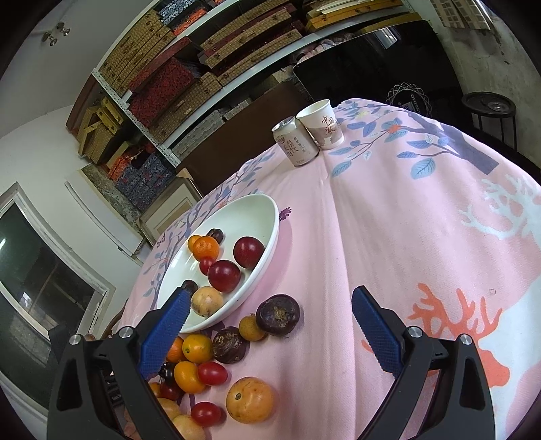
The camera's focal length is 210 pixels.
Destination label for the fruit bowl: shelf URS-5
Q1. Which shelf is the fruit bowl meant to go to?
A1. The fruit bowl is meant to go to shelf URS-5.

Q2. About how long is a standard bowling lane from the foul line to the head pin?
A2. It is 60 feet long, or about 18.3 metres.

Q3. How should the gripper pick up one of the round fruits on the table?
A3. Close on it gently around its middle so it doesn't get bruised or roll away.

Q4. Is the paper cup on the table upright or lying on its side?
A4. Upright.

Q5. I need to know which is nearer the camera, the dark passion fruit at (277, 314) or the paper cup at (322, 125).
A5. Pretty sure it's the dark passion fruit.

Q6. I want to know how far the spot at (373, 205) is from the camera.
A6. 20.1 cm or so.

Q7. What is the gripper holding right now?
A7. It isn't holding anything; there is an open gap between its dark-tipped fingers.

